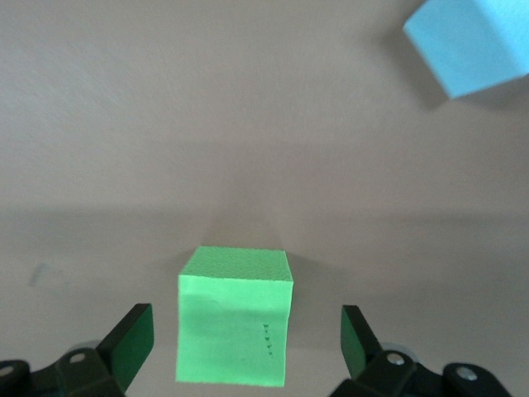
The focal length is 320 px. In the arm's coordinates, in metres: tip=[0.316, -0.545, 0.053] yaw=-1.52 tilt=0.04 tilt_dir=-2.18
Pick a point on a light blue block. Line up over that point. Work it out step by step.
Light blue block: at (473, 41)
Going straight down, the gripper lands at: (247, 320)
Error right in the image ≈ 0.123 m
Error up in the image ≈ 0.143 m
Image right, in the arm's axes = (cos(yaw), sin(yaw)) = (cos(-1.52), sin(-1.52)) = (0.051, -0.999)
Image up, in the arm's axes = (-sin(yaw), cos(yaw)) = (0.999, 0.051)
Move = error right × image right + error up × image up = 0.123 × (0.051, -0.999) + 0.143 × (0.999, 0.051) = (0.149, -0.116) m
Goal = tip + move = (0.316, -0.545) + (0.149, -0.116) = (0.465, -0.661) m
Length of the move = √(0.149² + (-0.116)²) = 0.189 m
Lined up to begin with (within 0.02 m)? 0.189 ≥ 0.02, so no
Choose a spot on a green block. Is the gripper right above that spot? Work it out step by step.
Green block: at (234, 289)
Going straight down, the gripper lands at: (247, 320)
Error right in the image ≈ -0.006 m
Error up in the image ≈ 0.016 m
Image right, in the arm's axes = (cos(yaw), sin(yaw)) = (cos(-1.52), sin(-1.52)) = (0.051, -0.999)
Image up, in the arm's axes = (-sin(yaw), cos(yaw)) = (0.999, 0.051)
Move = error right × image right + error up × image up = -0.006 × (0.051, -0.999) + 0.016 × (0.999, 0.051) = (0.016, 0.007) m
Goal = tip + move = (0.316, -0.545) + (0.016, 0.007) = (0.332, -0.538) m
Length of the move = √(0.016² + 0.007²) = 0.017 m
Lined up (within 0.02 m)? 0.017 < 0.02, so yes
